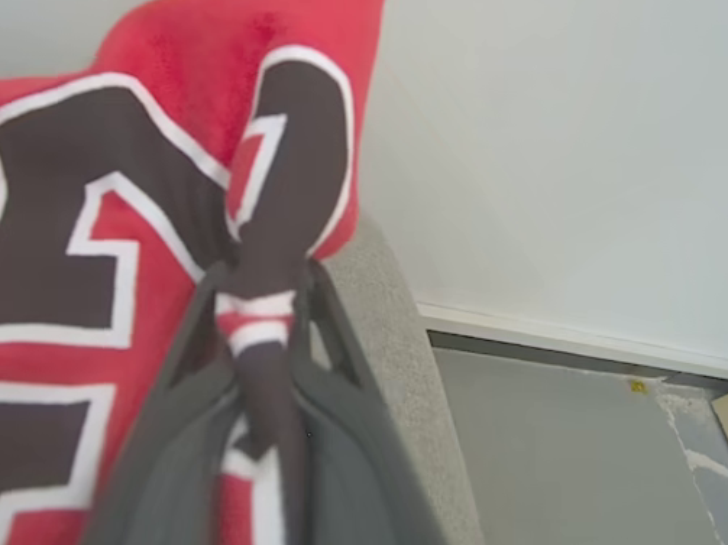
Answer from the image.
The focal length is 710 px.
In terms of distance to the camera, which is greater: the point at [476, 191] or the point at [427, 41]? Answer in a sentence.
Answer: Of the two, the point at [476, 191] and the point at [427, 41], the farther is the point at [476, 191].
How long would a straight line from the point at [476, 191] to the point at [615, 252] be in meters? Answer in a sentence.
Answer: A string stretched from the point at [476, 191] to the point at [615, 252] would measure 0.158 meters.
Tell me the distance from the viewpoint to the point at [553, 279]. (in meters) Answer in a sentence.
Answer: The range from the camera to the point at [553, 279] is 0.634 meters.
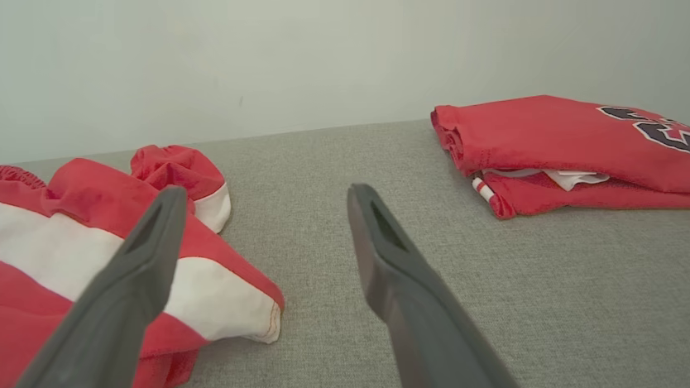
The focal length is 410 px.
In terms of distance to the camera, which is greater: the point at [295, 170] or the point at [142, 254]? Answer in a sentence.
Answer: Of the two, the point at [295, 170] and the point at [142, 254], the farther is the point at [295, 170].
How long would a straight line from the point at [142, 254] to the point at [599, 275] be in meters? Answer in a sentence.
Answer: A string stretched from the point at [142, 254] to the point at [599, 275] would measure 0.260 meters.
Tell me the distance from the viewpoint to the point at [184, 39]. (in meters) Answer in a sentence.
Answer: The range from the camera to the point at [184, 39] is 0.571 meters.
